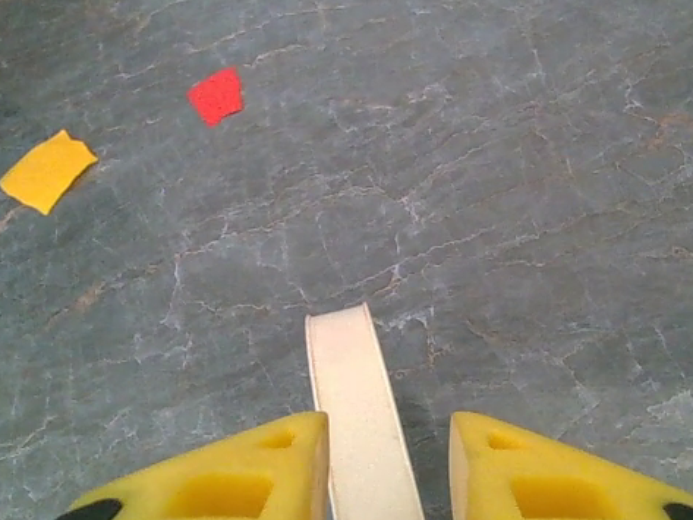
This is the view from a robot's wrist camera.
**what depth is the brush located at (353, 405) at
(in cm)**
16.6

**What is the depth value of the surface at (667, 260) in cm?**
27.0

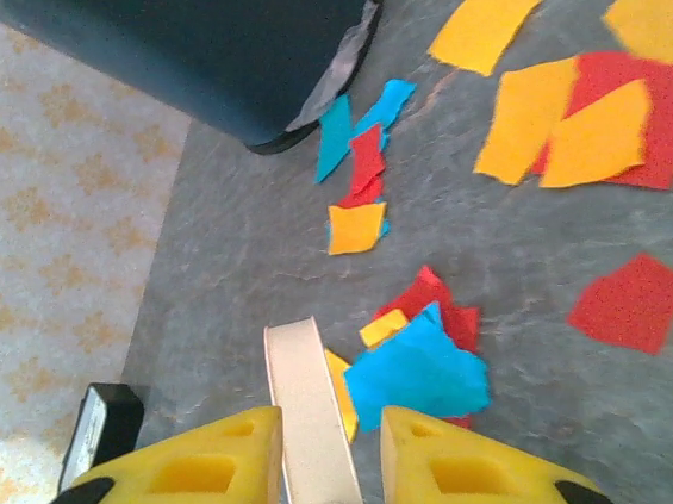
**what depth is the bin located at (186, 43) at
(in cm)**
34.3

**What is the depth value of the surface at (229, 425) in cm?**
8.1

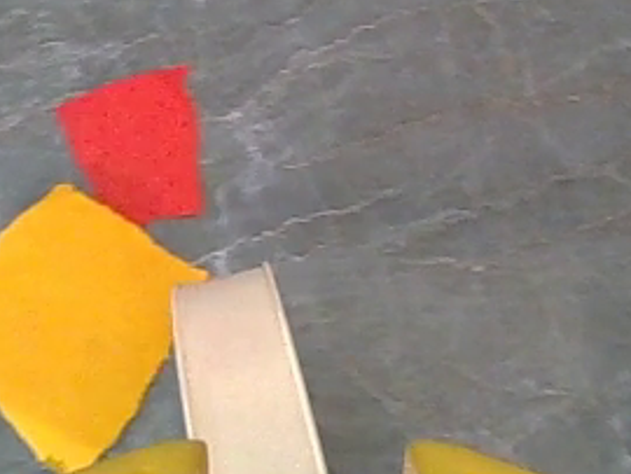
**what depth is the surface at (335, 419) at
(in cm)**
26.2

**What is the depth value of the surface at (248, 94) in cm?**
28.2

